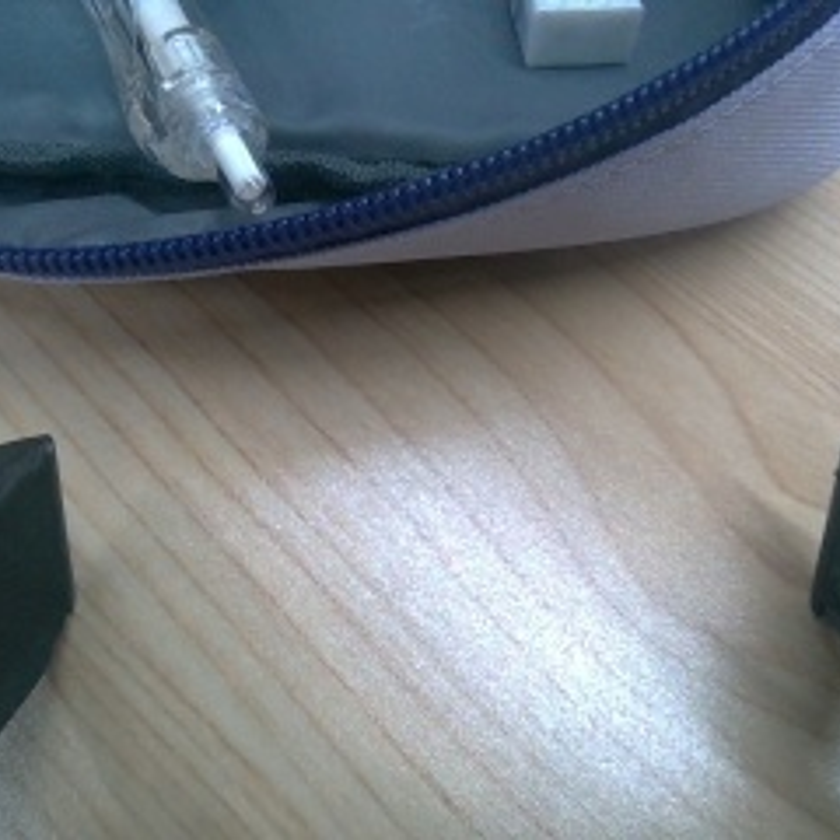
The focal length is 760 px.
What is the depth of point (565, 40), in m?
0.124
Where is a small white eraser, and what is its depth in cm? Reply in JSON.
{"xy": [589, 36], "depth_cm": 12.3}
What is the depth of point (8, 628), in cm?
6.9
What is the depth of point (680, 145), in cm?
9.2
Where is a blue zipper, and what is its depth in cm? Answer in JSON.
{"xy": [635, 117], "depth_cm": 8.4}
